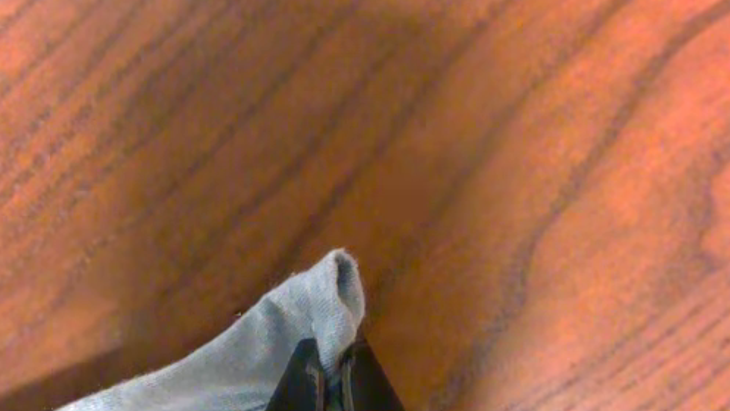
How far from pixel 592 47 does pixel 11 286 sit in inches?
5.21

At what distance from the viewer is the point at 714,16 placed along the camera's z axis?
10.0 centimetres

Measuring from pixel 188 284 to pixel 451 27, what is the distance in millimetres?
76

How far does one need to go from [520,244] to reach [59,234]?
9.7 centimetres

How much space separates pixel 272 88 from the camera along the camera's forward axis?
9.8 cm

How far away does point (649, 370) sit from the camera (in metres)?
0.100

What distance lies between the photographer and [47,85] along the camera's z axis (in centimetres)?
9.7

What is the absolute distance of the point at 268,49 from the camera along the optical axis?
0.322 ft

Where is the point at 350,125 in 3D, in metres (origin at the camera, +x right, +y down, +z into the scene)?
(-0.003, -0.017, 0.099)

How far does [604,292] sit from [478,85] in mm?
49

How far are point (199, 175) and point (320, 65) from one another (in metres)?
0.034

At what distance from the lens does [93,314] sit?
0.320 ft

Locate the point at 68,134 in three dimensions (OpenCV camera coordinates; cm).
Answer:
(-6.4, -1.5, 9.7)

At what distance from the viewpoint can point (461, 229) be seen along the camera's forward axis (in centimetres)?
9.9

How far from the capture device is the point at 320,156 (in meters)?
0.099

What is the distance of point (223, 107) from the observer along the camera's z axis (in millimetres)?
98

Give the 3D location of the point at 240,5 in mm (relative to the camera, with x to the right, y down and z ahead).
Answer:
(-26, -42, 98)
